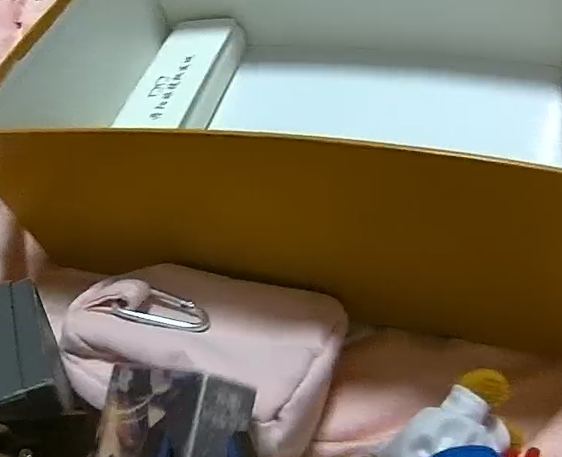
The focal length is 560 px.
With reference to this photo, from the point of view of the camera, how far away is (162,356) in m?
0.214

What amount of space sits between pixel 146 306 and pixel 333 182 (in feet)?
0.329

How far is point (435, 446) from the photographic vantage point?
7.18 inches

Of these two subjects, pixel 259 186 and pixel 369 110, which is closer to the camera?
pixel 259 186

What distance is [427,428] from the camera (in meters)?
0.189

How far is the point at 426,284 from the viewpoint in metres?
0.224

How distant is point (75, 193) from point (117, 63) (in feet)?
0.500

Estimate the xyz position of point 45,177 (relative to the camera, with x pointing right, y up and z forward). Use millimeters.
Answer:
(-108, 26, 248)

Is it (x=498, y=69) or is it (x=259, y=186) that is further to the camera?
(x=498, y=69)

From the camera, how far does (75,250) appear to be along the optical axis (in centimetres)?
29.8

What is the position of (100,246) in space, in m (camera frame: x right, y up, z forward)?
(-0.094, -0.008, 0.286)

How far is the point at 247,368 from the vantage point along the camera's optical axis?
0.211 metres

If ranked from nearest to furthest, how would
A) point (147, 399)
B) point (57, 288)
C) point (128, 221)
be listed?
1. point (147, 399)
2. point (128, 221)
3. point (57, 288)

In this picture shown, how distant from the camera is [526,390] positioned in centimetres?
22.9

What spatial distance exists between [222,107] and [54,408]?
263 millimetres

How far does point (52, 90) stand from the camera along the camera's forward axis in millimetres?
311

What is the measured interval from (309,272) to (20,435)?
5.38 inches

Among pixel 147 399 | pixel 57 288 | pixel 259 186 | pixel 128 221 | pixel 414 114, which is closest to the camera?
pixel 147 399

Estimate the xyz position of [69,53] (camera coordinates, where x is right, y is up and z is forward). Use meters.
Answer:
(-0.125, 0.111, 0.320)

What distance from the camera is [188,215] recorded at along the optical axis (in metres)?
0.238

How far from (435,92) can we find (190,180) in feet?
0.676

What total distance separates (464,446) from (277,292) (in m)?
0.103

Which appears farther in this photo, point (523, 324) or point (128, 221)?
point (128, 221)
